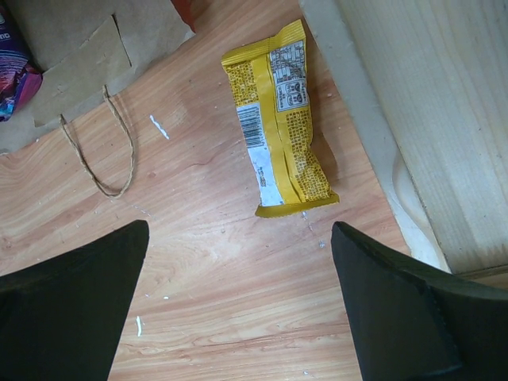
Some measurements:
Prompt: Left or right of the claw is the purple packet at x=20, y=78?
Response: left

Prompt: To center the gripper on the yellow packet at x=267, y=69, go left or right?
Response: right

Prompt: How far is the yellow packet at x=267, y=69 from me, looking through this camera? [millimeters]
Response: 205 millimetres

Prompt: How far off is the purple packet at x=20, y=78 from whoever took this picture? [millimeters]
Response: 281 millimetres

